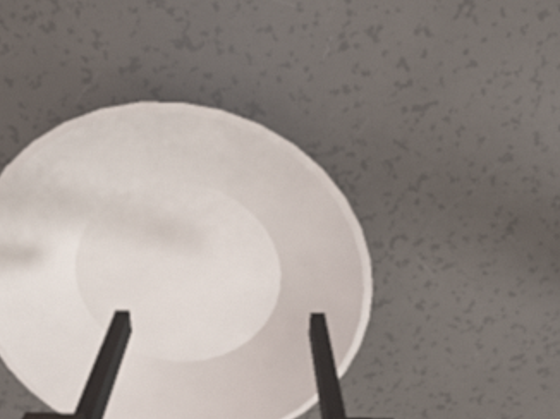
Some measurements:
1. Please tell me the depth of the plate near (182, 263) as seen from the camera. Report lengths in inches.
8.0 inches
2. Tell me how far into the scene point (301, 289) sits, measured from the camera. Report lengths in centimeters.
20.5 centimeters
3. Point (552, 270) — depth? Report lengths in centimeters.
21.7 centimeters
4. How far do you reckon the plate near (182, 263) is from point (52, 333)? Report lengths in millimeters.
61 millimeters
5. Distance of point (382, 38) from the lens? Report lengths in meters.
0.179 meters
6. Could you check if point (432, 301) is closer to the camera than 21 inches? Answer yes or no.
yes
